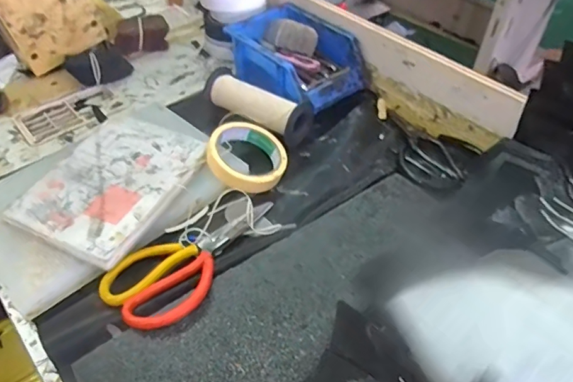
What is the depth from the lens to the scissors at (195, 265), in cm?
47.9
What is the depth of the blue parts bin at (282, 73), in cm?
64.9
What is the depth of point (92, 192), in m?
0.528
